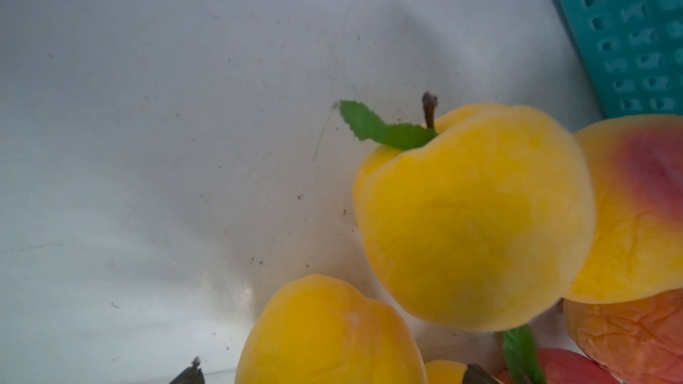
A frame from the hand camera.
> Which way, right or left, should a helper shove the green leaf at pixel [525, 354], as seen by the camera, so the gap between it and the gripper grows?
right
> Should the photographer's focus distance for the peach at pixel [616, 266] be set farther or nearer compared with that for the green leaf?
nearer
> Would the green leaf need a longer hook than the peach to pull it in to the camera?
yes
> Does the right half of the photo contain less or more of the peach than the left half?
more
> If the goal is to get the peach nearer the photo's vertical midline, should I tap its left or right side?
right
